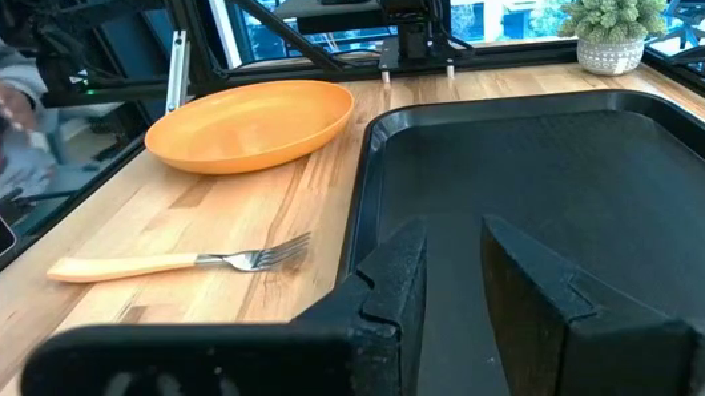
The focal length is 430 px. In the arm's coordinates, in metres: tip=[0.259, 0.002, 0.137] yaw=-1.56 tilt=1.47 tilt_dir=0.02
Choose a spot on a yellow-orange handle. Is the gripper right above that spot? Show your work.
Yellow-orange handle: pixel (72, 270)
Where the gripper would land: below the image
Error right in the image ≈ -0.291 m
Error up in the image ≈ 0.168 m
Image right, in the arm's axes = (cos(yaw), sin(yaw)) = (cos(-1.56), sin(-1.56)) = (0.011, -1.000)
Image up, in the arm's axes = (-sin(yaw), cos(yaw)) = (1.000, 0.011)
Move = error right · image right + error up · image up = -0.291 · (0.011, -1.000) + 0.168 · (1.000, 0.011) = (0.165, 0.293) m
Goal = tip + move = (0.259, 0.002) + (0.165, 0.293) = (0.424, 0.295) m
Distance to move = √(0.165² + 0.293²) = 0.336 m
Lined up (within 0.02 m)? 0.336 ≥ 0.02, so no
